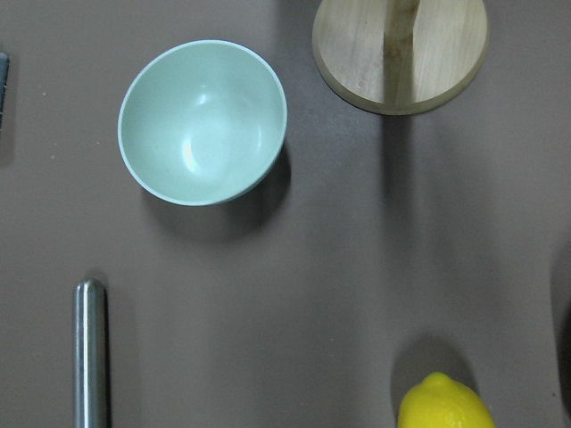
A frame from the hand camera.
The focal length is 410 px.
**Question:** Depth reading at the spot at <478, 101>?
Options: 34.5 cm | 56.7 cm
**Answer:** 34.5 cm

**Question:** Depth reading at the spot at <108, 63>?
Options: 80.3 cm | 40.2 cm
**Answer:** 40.2 cm

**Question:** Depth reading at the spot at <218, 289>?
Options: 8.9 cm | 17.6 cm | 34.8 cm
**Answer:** 34.8 cm

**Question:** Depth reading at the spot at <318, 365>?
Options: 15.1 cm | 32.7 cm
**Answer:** 32.7 cm

